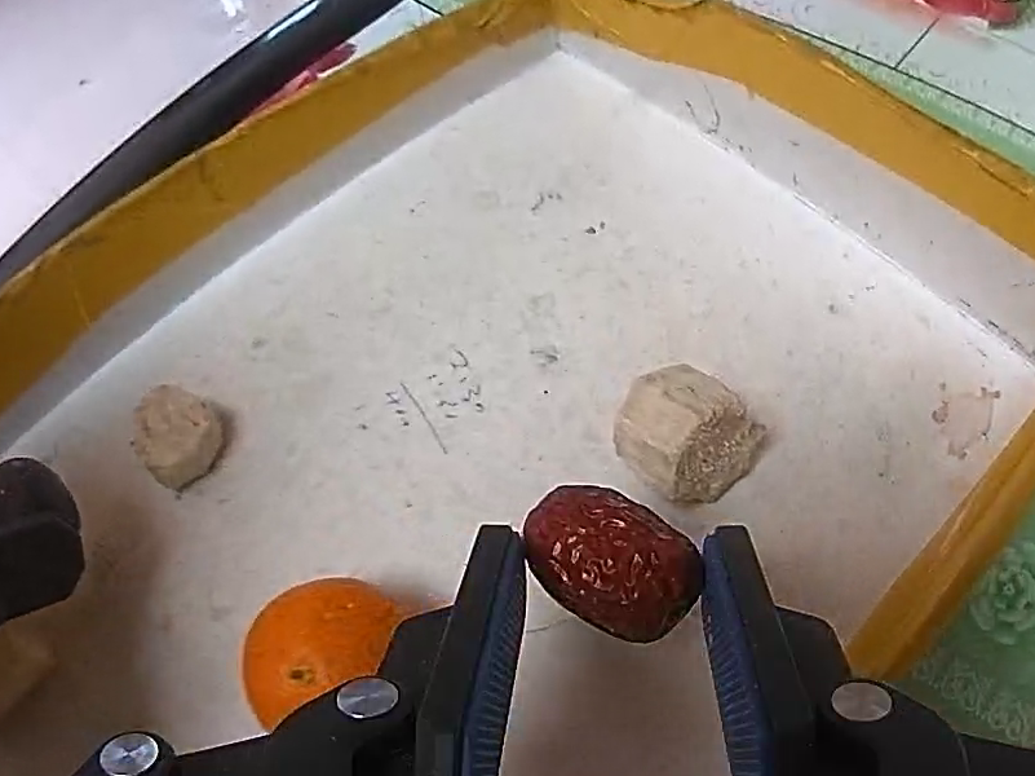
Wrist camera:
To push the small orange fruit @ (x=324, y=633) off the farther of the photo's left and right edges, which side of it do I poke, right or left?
left
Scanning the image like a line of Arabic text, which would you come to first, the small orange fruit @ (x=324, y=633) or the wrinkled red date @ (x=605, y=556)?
the wrinkled red date
